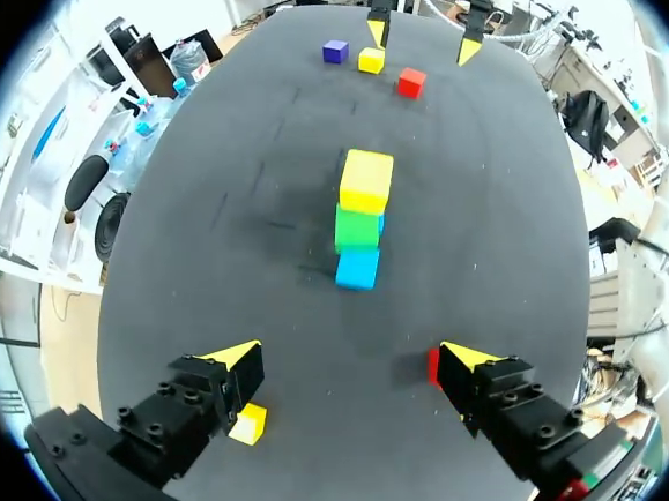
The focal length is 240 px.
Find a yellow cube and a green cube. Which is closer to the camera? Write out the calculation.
Yellow cube: pixel (368, 170), depth ≈ 14.6 cm
Green cube: pixel (357, 229), depth ≈ 17.0 cm
Comparison: 14.6 < 17.0
Closer to the camera: yellow cube
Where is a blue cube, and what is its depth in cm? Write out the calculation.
Location: (357, 263)
Endpoints: (338, 265), (376, 271)
Size in pixels = √((376 − 338)² + (271 − 265)²) = 38 px
Real size ≈ 3.0 cm
Distance from the camera = focal length × real size / size in pixels = 240 × 3.0 / 38 = 18.9 cm
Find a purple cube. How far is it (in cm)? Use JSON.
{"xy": [334, 50], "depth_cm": 26.8}
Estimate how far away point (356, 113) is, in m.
0.266
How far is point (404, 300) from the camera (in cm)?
21.6
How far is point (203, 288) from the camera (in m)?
0.216
